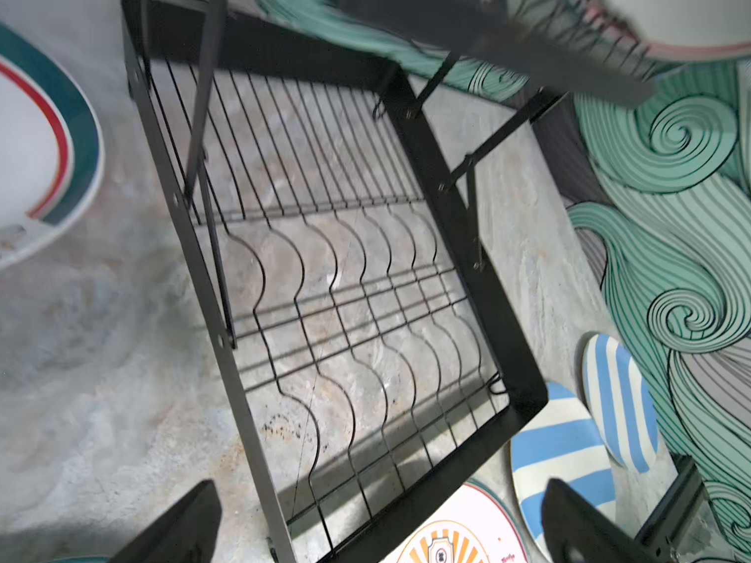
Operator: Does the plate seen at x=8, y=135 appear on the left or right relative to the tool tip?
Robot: Left.
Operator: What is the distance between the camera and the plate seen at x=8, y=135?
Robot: 8.9 inches.
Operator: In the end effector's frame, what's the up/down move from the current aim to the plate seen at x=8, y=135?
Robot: Up 3.1 inches.
